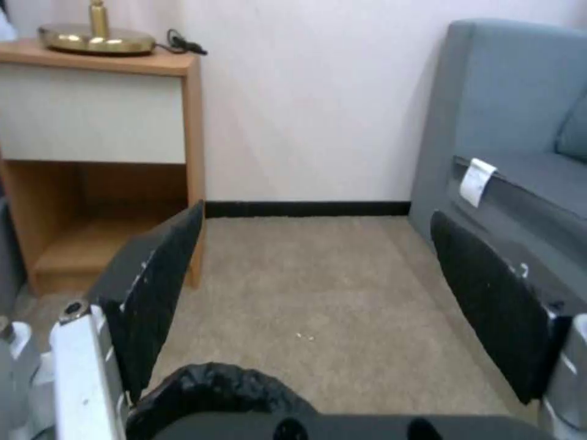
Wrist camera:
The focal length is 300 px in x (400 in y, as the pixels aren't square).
how far away is the spot at column 195, row 343 from the camera in this shot
(1) 69.0 cm (2) 32.8 cm (3) 15.6 cm
(1)
Could you estimate how far the spot at column 431, row 363 is from the camera?
(1) 70.5 cm (2) 226.9 cm (3) 126.5 cm
(1)
Looking at this photo, what's the depth of the spot at column 151, row 47?
(1) 170.2 cm (2) 71.8 cm (3) 110.6 cm (4) 46.7 cm
(2)
Is the spot at column 570, row 24 nearer to the camera than the spot at column 120, row 77, or the other way round?
(1) the spot at column 570, row 24 (2) the spot at column 120, row 77
(2)
Could you figure out which of the spot at column 177, row 351 and the spot at column 210, row 216 is farther away?
(1) the spot at column 210, row 216 (2) the spot at column 177, row 351
(1)
How much is the distance from the spot at column 177, row 351 to the spot at column 195, row 343?
(1) 4.2 cm (2) 1.9 cm
(1)
What's the spatial distance between the spot at column 210, row 216 and the spot at column 431, row 363?
(1) 78.9 cm (2) 708.0 cm (3) 340.8 cm (4) 164.0 cm
(1)
How far is the spot at column 570, row 24 away from the spot at column 151, row 47?
(1) 211.9 cm (2) 146.0 cm (3) 100.5 cm (4) 307.8 cm
(2)
